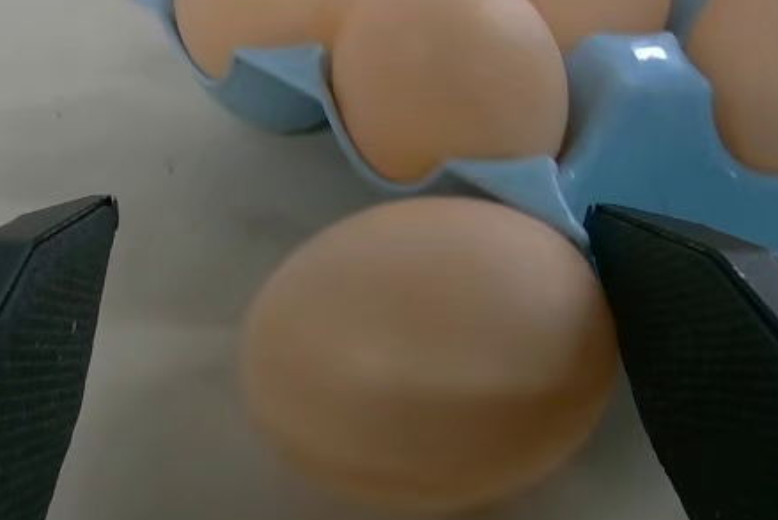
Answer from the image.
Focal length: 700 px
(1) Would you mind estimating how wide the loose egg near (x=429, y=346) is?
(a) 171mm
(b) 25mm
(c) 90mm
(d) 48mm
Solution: (d)
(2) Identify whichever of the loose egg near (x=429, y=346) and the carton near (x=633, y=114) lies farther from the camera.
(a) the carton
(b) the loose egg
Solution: (a)
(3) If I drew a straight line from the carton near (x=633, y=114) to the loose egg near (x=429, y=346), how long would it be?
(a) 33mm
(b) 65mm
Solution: (b)
